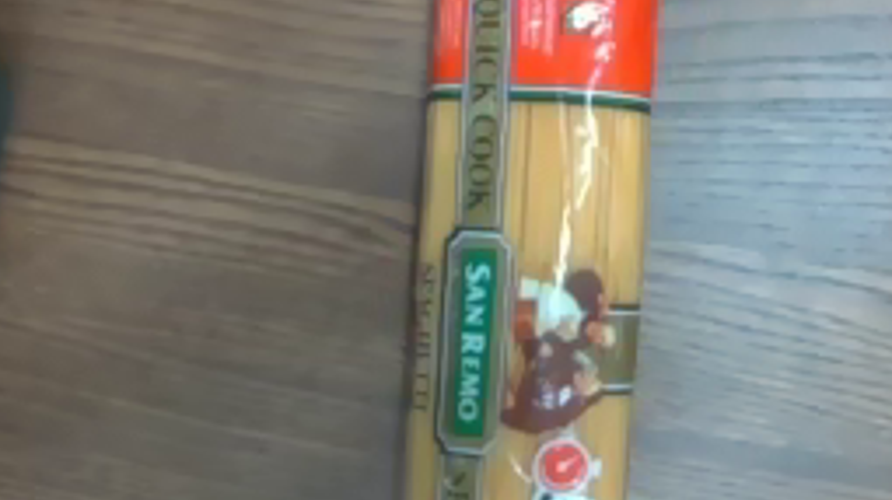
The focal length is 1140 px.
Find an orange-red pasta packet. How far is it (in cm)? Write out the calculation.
Pixel: (543, 43)
Opposite edges: (414, 342), (634, 355)
Size in the image = √((634 − 414)² + (355 − 342)²) = 220 px
Real size ≈ 8.1 cm
Depth = focal length × real size / size in the image = 1140 × 8.1 / 220 = 42.0 cm
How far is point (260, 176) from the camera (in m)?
0.445
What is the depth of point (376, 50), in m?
0.448
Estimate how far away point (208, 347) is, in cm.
44.1
